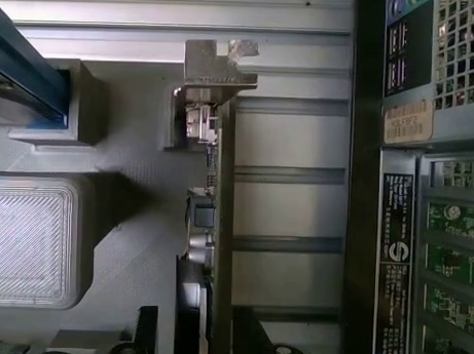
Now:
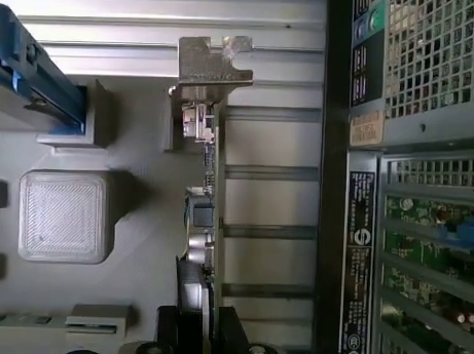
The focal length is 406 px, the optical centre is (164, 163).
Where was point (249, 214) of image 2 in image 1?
[261, 224]
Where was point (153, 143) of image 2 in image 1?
[151, 140]
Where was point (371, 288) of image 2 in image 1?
[410, 313]
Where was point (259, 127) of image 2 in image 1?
[275, 122]
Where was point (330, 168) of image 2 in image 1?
[360, 170]
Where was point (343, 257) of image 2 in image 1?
[376, 275]
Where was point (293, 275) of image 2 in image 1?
[315, 295]
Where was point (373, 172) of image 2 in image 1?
[411, 175]
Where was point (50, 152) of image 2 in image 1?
[30, 150]
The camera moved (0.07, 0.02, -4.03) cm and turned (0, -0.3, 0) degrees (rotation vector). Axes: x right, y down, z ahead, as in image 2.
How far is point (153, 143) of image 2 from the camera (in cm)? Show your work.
Same point in image 1: (151, 140)
Lens distortion: small
With the camera's turn undone = (151, 140) rotated by (0, 0.3, 0) degrees = (153, 140)
Parallax in y = 140 − 143 = -3 px, too small to triangulate
Depth by eye ≈ 26.8 cm
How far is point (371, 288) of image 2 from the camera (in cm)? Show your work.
Same point in image 1: (410, 313)
Lens distortion: small
With the camera's turn undone = (410, 313) rotated by (0, 0.3, 0) degrees = (413, 313)
Parallax in x = 413 − 371 = 42 px
Pixels from centre = 413 − 164 = 249 px
Depth = (focal length × move right − pixels from centre × move ahead) / parallax = (406 × 0.07 − 249 × (-4.03)) / 42 = (28.42 − (-1003.47)) / 42 = 1031.89 / 42 = 24.6 cm
